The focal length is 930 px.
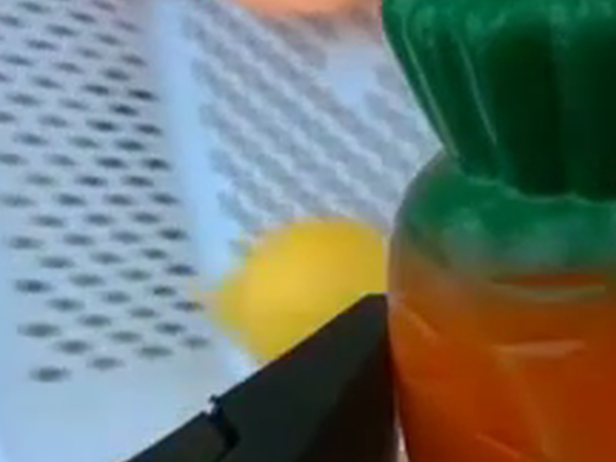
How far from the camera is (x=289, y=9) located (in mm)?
252

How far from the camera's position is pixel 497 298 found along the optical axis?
8.3cm

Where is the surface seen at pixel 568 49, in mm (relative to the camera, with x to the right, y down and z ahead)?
(22, -15, 73)

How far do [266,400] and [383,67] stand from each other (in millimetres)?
205

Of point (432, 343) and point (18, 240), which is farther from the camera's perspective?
point (18, 240)

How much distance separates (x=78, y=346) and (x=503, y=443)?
17.7cm

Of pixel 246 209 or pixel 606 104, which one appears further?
pixel 246 209

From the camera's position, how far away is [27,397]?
0.234 m

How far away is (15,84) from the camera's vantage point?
255mm

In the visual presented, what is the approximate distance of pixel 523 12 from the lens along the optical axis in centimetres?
7.4

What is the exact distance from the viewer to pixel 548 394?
0.084 metres

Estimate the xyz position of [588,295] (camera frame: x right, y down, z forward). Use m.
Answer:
(0.025, 0.006, 0.080)

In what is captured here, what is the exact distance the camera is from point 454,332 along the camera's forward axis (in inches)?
3.42

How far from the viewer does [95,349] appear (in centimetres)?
25.3

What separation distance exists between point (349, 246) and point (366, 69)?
0.059 m

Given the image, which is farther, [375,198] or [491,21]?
[375,198]

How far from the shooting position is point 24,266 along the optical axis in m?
0.243

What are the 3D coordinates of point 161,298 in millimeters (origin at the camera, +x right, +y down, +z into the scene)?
(-40, 19, 277)
